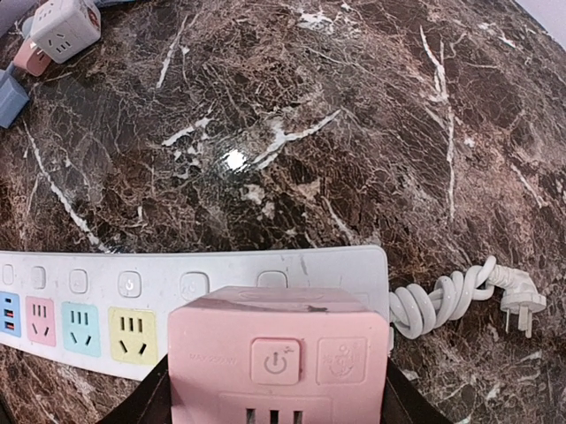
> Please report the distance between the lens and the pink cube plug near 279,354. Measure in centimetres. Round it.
Its depth is about 7 cm.
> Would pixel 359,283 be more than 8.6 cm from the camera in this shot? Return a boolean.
True
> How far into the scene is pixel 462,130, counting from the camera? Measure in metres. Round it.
Close to 0.19 m.
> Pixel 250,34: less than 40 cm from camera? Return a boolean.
True
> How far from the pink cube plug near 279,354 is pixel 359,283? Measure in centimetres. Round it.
I'd say 9 cm.
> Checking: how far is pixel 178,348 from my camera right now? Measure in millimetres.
It's roughly 72 mm from the lens.
